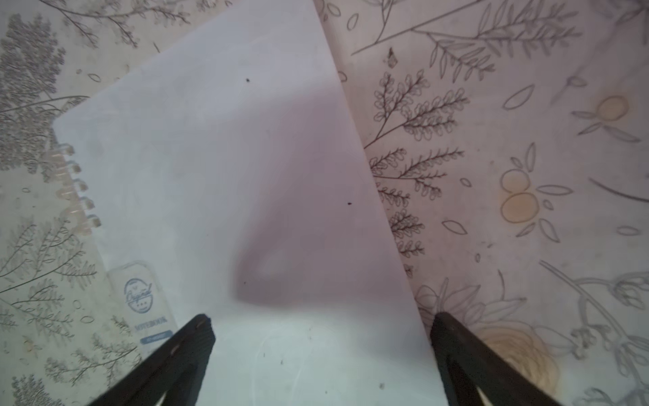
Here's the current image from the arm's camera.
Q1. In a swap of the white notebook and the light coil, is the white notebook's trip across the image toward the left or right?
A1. left

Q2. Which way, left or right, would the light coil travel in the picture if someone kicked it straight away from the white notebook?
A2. left

